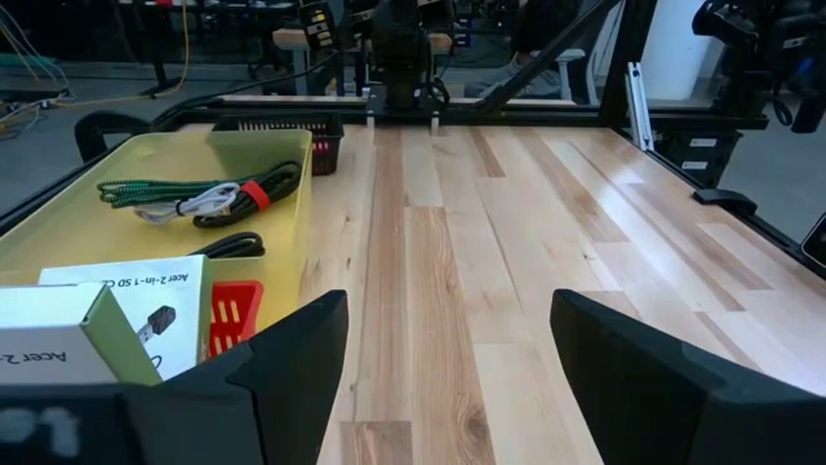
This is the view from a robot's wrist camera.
<question>Is the gripper going to be short of the yellow tray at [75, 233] even after moving 50 cm in the direction it points?</question>
<answer>No.</answer>
<question>How far is the red basket at [236, 295] from where the fingertips are? Give it in cm.</question>
<answer>17.6 cm.</answer>
<question>The yellow tray sits on which side of the fingers, left or right?</question>
<answer>Left.</answer>
